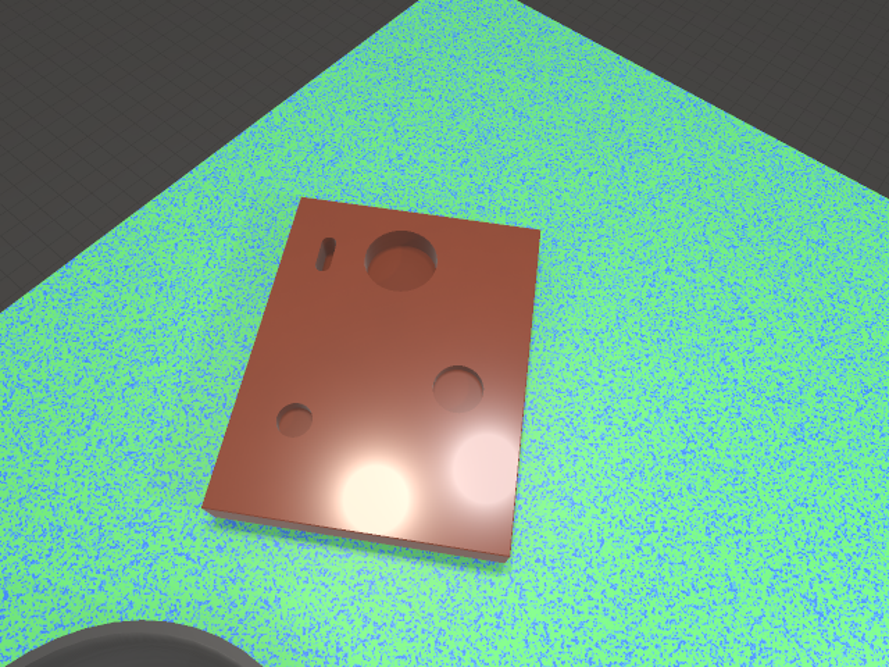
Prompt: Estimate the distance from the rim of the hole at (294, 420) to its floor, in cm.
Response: 0.7

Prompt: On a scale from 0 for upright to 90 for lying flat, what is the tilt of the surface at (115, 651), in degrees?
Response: 29

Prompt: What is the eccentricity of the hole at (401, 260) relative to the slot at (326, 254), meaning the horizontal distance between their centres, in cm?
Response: 4.0

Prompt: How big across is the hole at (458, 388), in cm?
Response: 2.5

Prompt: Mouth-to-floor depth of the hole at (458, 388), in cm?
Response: 0.5

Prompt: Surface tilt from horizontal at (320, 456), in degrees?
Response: 0

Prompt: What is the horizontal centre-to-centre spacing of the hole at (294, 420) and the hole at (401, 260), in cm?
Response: 10.1

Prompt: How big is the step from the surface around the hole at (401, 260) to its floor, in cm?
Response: 1.4

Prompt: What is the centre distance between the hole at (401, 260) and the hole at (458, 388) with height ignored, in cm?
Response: 7.9

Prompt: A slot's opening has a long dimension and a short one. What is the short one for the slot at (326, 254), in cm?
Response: 0.8

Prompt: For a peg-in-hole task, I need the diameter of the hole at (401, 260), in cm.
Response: 3.9

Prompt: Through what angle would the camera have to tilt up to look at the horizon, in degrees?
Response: 63

